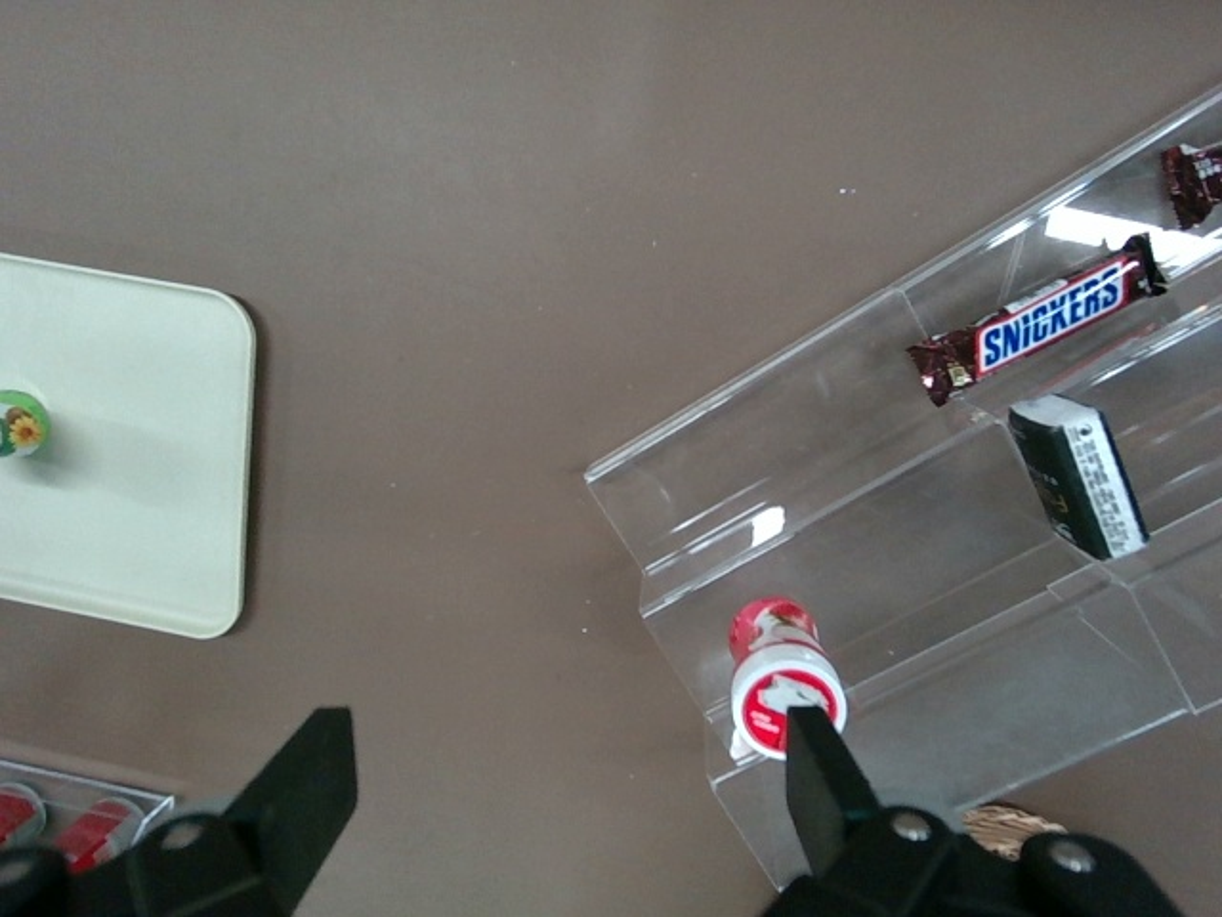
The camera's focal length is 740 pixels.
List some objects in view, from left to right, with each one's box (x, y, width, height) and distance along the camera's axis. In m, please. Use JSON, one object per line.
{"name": "clear plastic tray", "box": [0, 760, 174, 84], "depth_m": 0.612}
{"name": "white rectangular tray", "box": [0, 254, 254, 384], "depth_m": 0.558}
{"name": "green round container", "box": [0, 390, 52, 67], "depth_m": 0.533}
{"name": "clear plastic tray", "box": [586, 90, 636, 795], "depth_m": 0.507}
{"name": "white red bottle", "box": [729, 596, 119, 162], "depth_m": 0.348}
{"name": "snickers candy bar", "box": [907, 235, 260, 170], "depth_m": 0.435}
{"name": "black small box", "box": [1010, 395, 138, 165], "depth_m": 0.343}

